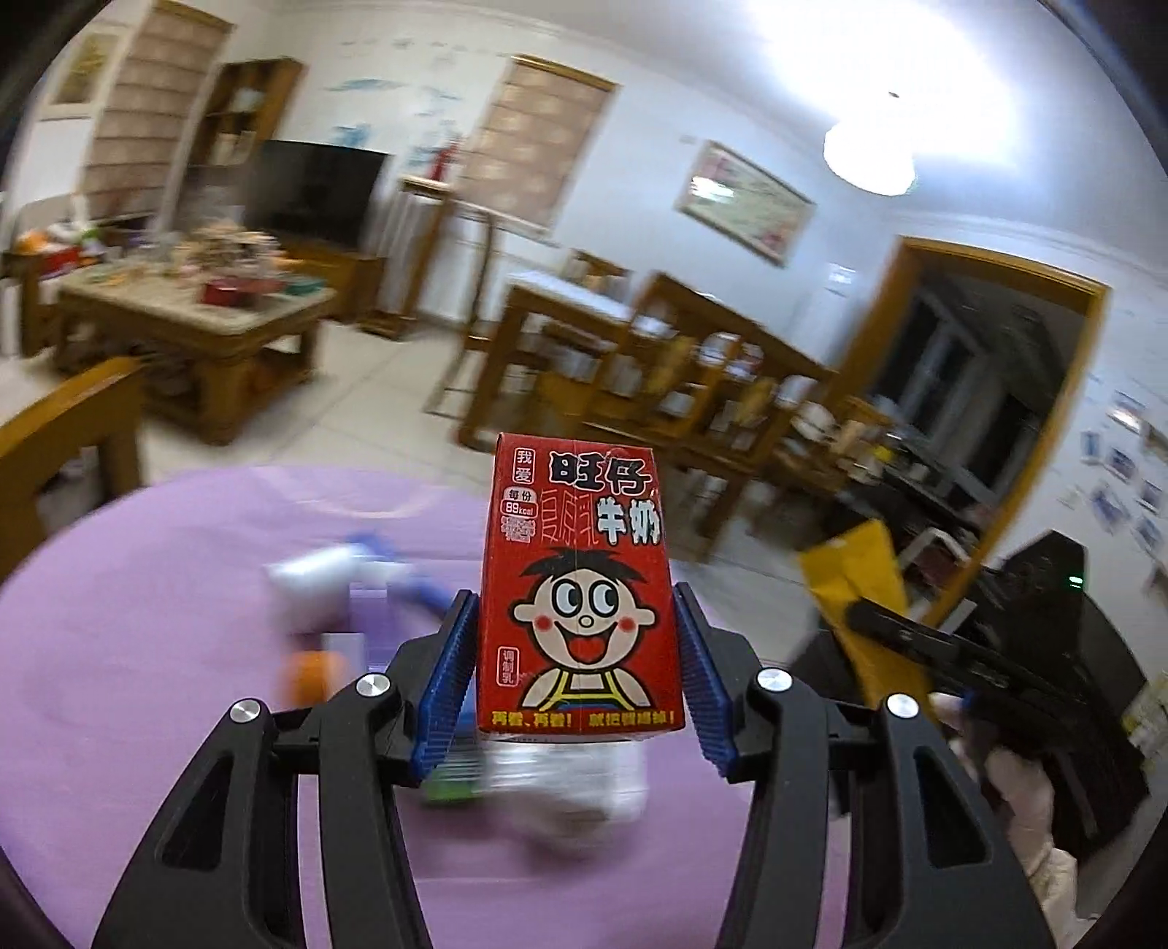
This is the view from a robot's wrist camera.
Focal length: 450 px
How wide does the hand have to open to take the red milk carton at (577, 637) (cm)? About 4.8cm across.
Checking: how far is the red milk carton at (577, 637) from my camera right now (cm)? It's about 10.4cm away.
